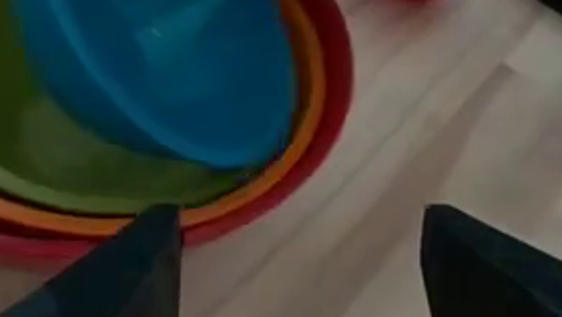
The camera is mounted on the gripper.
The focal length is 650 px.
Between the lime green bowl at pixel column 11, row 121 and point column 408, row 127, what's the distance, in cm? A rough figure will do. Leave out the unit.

27

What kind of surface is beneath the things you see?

A pale, wood-look surface

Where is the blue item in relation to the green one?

The blue item is resting inside the green one.

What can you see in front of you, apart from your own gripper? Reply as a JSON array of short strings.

["blue bowl", "green bowl", "orange bowl", "red bowl", "wood-look surface"]

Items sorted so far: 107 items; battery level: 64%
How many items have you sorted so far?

I have sorted 107 items so far.

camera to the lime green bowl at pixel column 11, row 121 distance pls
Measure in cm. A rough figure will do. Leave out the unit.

34

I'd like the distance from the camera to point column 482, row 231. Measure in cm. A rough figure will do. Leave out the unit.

10

